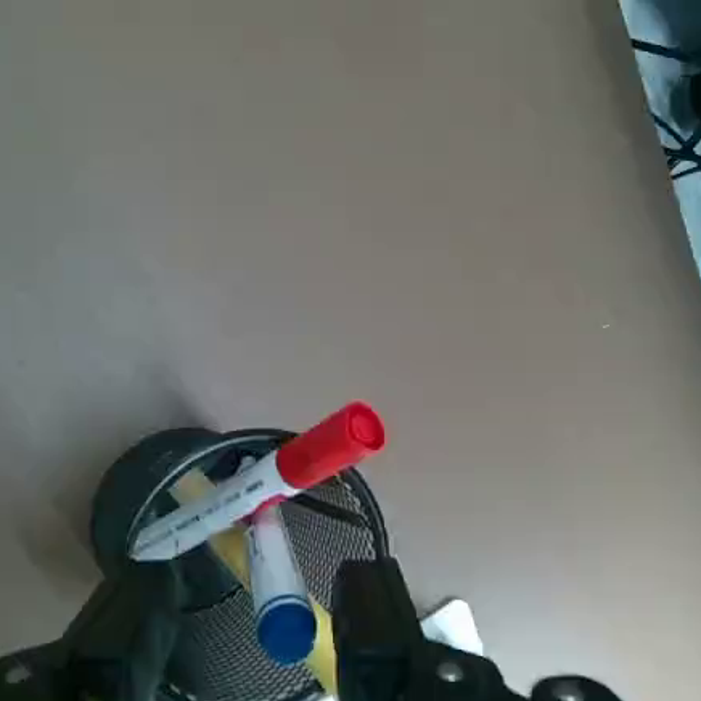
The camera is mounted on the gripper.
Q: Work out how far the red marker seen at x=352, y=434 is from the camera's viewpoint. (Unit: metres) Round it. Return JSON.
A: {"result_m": 0.16}
